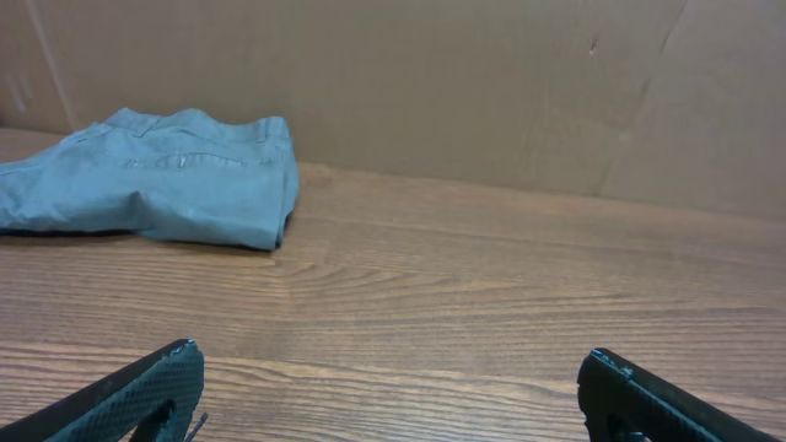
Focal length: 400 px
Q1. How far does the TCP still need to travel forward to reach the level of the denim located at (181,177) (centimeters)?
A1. 33 cm.

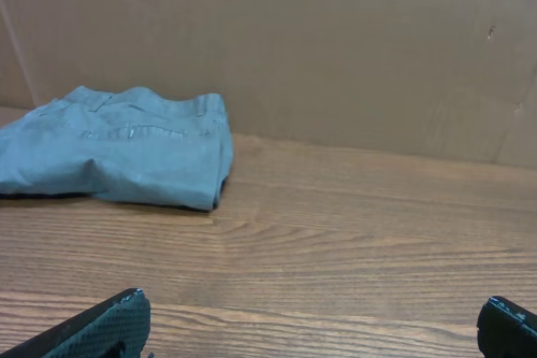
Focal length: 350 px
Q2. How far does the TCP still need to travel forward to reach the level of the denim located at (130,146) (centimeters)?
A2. 33 cm.

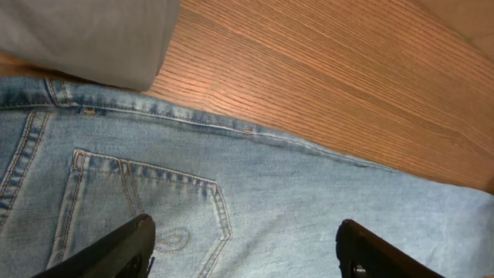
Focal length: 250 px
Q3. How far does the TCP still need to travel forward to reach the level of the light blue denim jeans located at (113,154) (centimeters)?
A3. 10 cm.

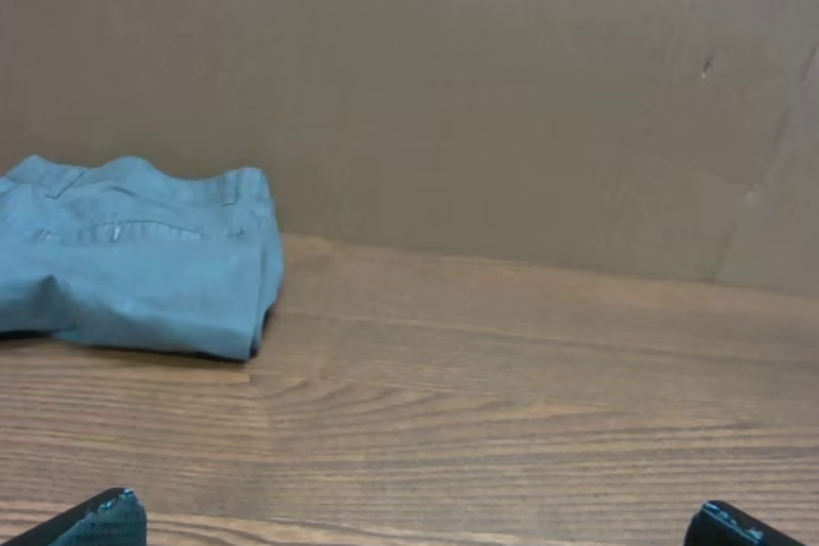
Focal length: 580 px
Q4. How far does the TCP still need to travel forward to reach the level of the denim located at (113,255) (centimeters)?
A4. 33 cm.

